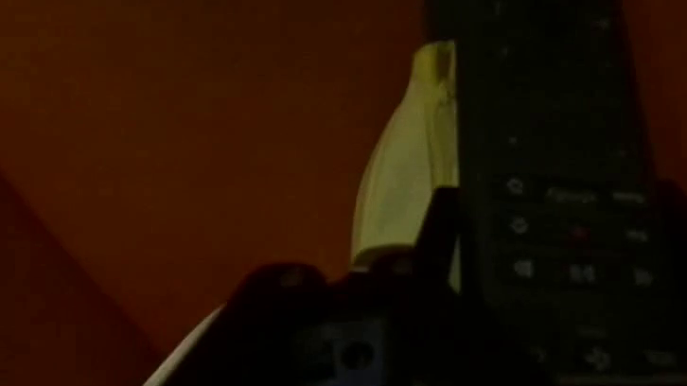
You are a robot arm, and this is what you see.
**Question:** Point column 678, row 61 — depth, in centimetres?
**Answer:** about 25.9 centimetres

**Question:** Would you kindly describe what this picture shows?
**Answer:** In a dim, blurry view, a dark gripper is in front of a banana and a black remote control with rows of buttons, against a reddish-orange surface.

**Question:** Estimate the distance between the camera and the black remote @ column 542, row 78. [centimetres]
**Answer:** about 15.3 centimetres

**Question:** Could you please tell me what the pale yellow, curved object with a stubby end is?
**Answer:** It looks like a banana.

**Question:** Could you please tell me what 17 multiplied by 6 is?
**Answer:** 17 multiplied by 6 is 102.

